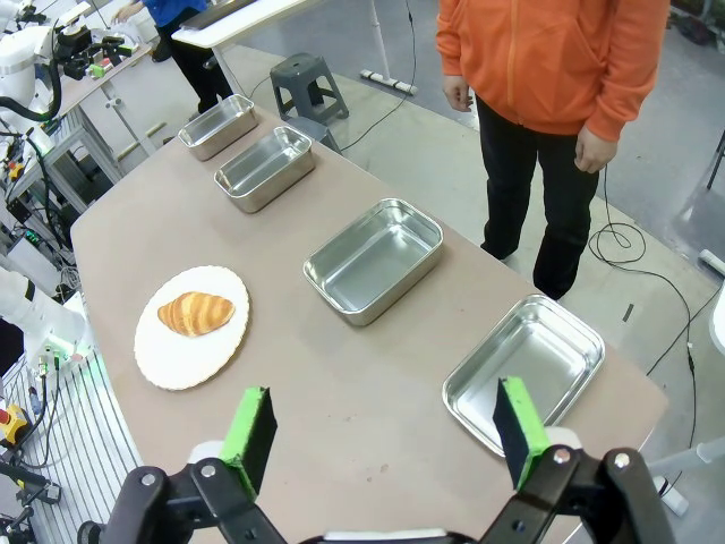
- What's the camera's distance to point 359,125?
- 231 cm
- How far off is point 431,495 from whoever took this picture?
- 42 cm
- point 297,84 or point 534,192 nearer to camera
- point 534,192
- In terms of distance to the camera, which is greater: point 679,268 or point 598,113?
- point 679,268
- In the actual world, point 679,268 is how far from point 598,113?
- 115 cm
- From the camera, how far is point 26,151?
- 166 cm
